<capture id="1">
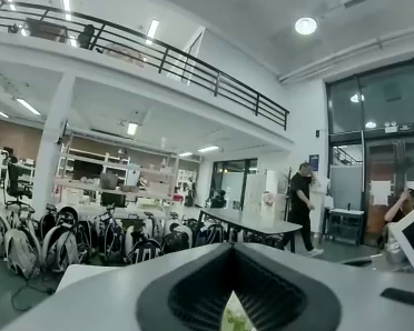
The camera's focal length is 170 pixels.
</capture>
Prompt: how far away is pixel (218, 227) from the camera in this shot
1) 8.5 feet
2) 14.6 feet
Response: 1)

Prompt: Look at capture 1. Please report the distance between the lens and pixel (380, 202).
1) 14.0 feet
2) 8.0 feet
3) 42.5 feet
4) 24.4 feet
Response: 2)

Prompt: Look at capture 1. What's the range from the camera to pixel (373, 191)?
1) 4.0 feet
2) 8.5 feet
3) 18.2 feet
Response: 2)

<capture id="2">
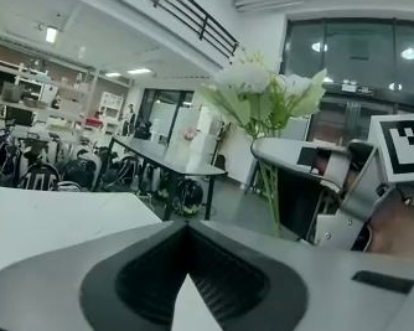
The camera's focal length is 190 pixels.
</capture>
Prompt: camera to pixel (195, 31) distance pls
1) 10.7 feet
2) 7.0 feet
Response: 1)

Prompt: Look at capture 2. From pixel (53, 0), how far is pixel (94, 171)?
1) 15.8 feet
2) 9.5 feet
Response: 2)

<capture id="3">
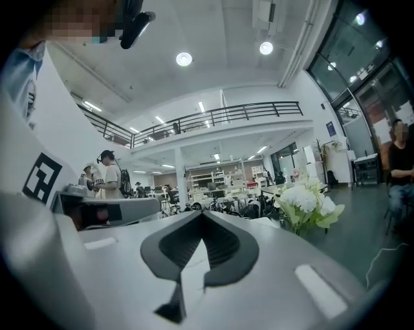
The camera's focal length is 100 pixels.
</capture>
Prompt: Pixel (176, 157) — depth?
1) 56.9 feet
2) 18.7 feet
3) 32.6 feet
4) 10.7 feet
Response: 4)

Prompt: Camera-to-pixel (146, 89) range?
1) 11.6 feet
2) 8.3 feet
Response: 1)

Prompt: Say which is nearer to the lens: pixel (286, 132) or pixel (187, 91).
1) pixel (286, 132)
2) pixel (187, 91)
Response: 1)

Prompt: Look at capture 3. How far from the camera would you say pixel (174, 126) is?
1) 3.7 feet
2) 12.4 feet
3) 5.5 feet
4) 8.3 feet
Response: 2)

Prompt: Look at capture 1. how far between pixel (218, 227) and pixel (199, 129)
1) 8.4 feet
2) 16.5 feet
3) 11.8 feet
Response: 1)

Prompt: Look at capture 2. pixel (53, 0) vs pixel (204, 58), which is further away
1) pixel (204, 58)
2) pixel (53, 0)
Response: 1)

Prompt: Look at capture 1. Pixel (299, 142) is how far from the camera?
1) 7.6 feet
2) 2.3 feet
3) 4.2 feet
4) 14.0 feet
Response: 4)

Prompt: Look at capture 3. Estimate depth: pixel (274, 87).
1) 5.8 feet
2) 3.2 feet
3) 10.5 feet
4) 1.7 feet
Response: 3)

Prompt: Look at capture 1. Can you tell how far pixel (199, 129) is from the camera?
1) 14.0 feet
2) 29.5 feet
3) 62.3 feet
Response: 1)

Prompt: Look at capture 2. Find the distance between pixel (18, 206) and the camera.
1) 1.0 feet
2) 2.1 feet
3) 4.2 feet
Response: 1)

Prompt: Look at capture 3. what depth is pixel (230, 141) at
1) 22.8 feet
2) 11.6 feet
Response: 2)

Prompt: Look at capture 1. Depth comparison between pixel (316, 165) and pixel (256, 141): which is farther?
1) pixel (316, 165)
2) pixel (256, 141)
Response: 2)

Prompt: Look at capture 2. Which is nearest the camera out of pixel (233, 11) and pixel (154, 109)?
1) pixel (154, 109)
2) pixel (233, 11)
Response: 2)

